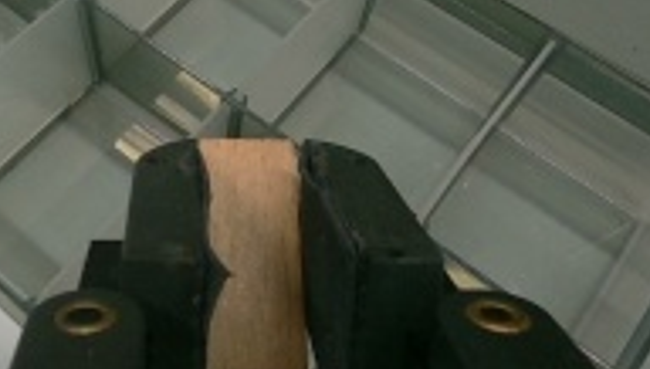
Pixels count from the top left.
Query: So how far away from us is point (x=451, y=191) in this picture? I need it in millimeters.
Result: 210 mm
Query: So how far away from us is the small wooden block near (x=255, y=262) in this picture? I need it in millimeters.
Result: 95 mm
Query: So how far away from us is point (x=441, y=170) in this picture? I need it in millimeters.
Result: 211 mm
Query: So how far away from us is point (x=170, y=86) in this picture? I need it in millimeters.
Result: 178 mm
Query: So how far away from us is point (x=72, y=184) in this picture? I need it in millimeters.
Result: 193 mm
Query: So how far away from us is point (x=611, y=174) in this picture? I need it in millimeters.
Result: 219 mm
